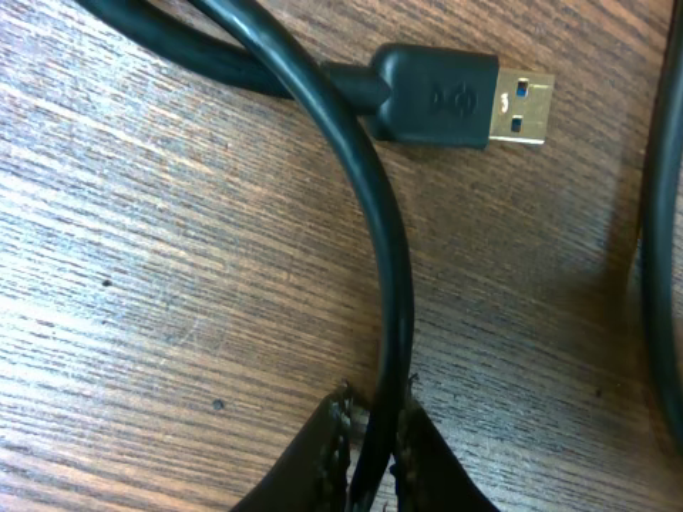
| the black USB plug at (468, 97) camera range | 3.0 inches |
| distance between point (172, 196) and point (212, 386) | 1.5 inches |
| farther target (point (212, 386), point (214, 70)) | point (212, 386) |
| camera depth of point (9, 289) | 3.4 inches |
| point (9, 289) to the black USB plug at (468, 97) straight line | 3.4 inches |
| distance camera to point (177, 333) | 3.6 inches |
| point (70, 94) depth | 3.0 inches |
